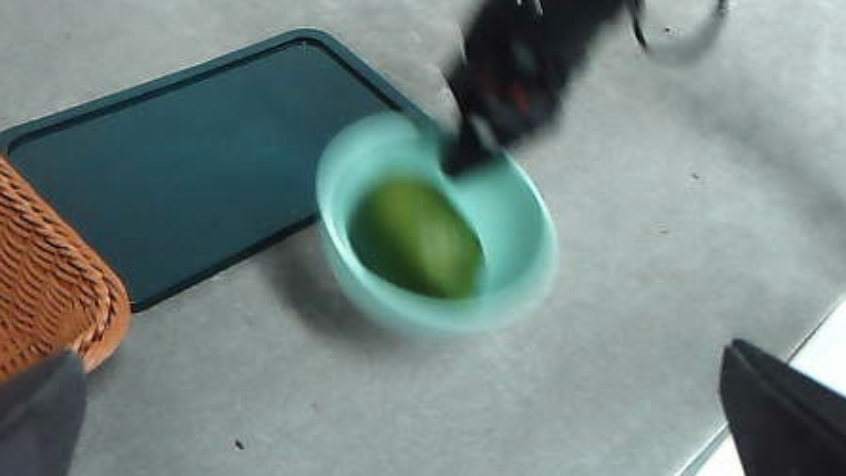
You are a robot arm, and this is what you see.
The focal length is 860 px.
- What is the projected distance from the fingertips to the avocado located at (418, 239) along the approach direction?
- 309 mm forward.
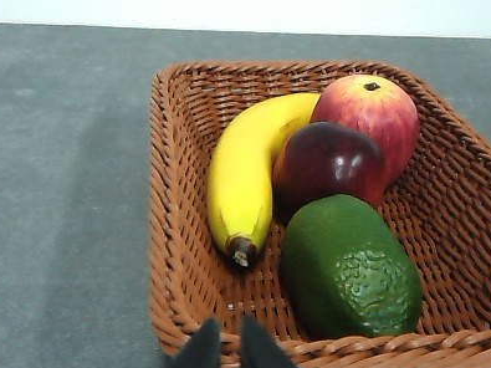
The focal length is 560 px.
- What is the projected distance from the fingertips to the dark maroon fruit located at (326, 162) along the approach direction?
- 190 mm forward.
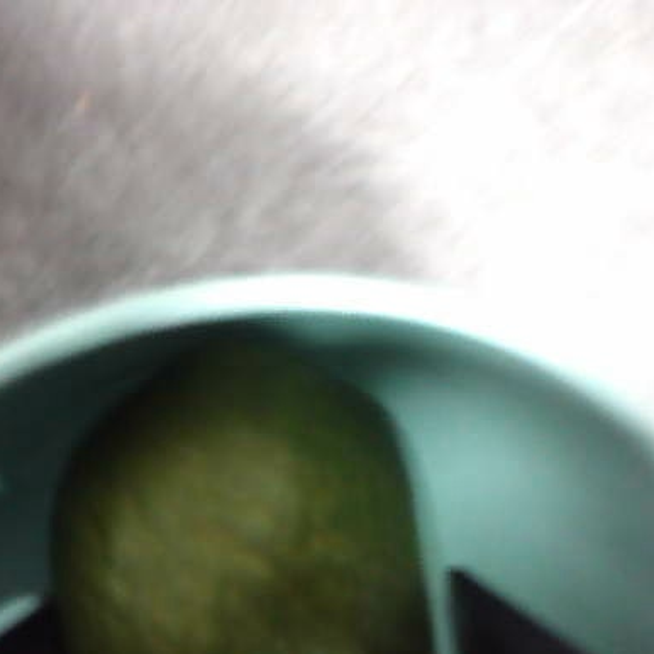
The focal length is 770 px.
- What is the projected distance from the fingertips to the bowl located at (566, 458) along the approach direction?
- 39 mm forward.
